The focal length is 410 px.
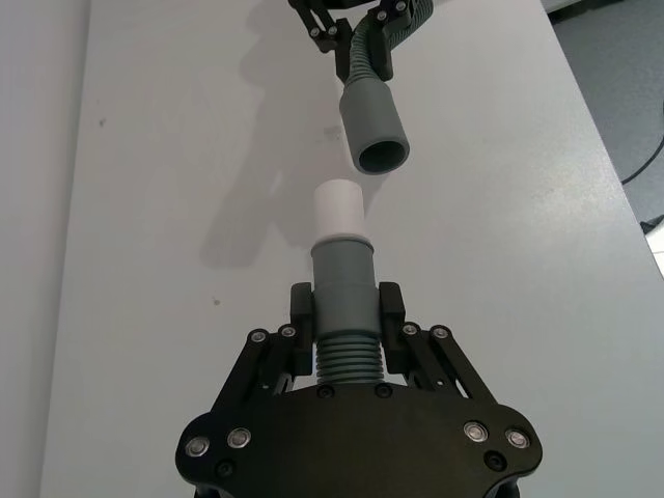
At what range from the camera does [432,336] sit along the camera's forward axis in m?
0.150

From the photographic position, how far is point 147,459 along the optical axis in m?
0.298

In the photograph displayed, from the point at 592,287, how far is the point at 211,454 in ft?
0.879

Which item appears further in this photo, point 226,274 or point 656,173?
point 656,173

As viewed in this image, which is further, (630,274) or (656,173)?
(656,173)

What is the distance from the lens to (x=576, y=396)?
0.812 ft

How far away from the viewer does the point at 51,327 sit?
369 millimetres

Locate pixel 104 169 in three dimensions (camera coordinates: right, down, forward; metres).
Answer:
(-0.238, -0.085, 0.426)

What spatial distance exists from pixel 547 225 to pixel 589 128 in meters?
0.091

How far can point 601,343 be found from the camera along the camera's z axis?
25.6 cm

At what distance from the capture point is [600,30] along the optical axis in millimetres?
1258

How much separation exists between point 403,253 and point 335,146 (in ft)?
0.393

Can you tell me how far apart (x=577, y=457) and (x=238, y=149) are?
353 mm

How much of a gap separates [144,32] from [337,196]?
441mm

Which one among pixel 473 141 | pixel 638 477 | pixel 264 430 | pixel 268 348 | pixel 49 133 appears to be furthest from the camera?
pixel 49 133

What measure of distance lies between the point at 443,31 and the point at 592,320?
28.6 cm

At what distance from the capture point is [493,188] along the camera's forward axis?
315 millimetres

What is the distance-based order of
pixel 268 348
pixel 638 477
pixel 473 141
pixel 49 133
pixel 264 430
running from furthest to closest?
pixel 49 133
pixel 473 141
pixel 638 477
pixel 268 348
pixel 264 430

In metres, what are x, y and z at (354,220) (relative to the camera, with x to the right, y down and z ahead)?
(0.010, -0.013, 0.177)

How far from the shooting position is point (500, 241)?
0.980 ft

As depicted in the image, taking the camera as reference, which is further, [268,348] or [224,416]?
[268,348]

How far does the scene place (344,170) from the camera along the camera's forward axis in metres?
0.351

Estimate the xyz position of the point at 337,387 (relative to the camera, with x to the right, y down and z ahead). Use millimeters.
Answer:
(2, 39, 117)
